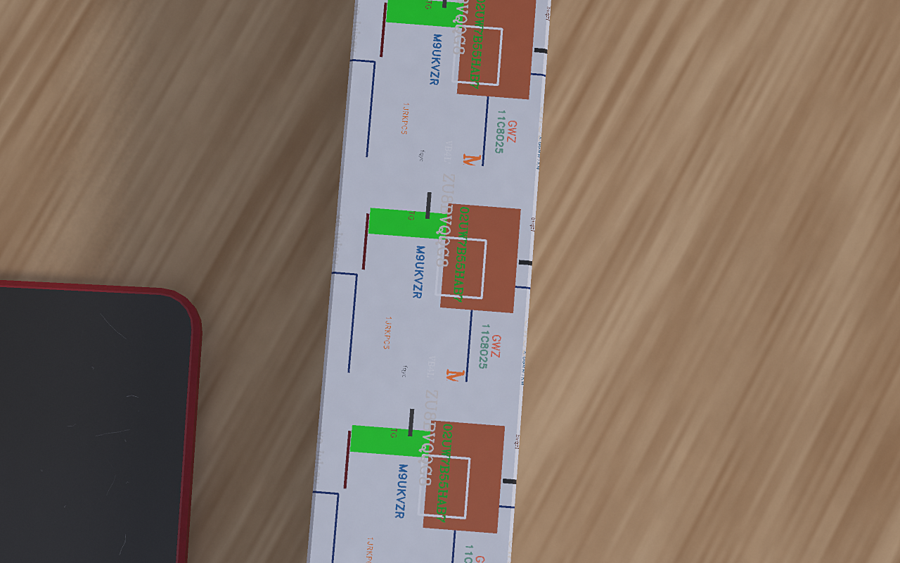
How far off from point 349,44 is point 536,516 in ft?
0.435

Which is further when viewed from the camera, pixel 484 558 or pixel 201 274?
pixel 201 274

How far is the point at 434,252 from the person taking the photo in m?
0.434

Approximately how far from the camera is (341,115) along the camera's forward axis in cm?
48.2

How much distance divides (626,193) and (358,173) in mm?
81

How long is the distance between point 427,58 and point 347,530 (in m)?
0.114

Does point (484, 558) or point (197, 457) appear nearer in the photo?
point (484, 558)

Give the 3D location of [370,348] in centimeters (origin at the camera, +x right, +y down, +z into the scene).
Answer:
(-1.9, 1.6, 43.1)

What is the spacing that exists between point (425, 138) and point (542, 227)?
5.5 cm

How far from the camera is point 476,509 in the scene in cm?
42.6

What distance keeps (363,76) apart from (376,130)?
0.014 meters

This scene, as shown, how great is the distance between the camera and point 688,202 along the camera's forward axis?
0.480 meters

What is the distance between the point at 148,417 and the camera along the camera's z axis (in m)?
0.463

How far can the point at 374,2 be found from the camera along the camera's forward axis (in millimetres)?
442

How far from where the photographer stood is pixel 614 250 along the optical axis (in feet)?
1.569

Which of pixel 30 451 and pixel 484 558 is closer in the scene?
pixel 484 558

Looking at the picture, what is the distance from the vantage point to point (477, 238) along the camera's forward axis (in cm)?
43.5

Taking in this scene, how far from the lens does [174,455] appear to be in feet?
1.516

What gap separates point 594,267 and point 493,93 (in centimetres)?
6.3

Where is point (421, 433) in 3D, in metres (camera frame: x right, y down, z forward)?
(-0.007, 0.036, 0.428)

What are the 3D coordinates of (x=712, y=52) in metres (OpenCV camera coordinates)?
(0.069, -0.060, 0.485)
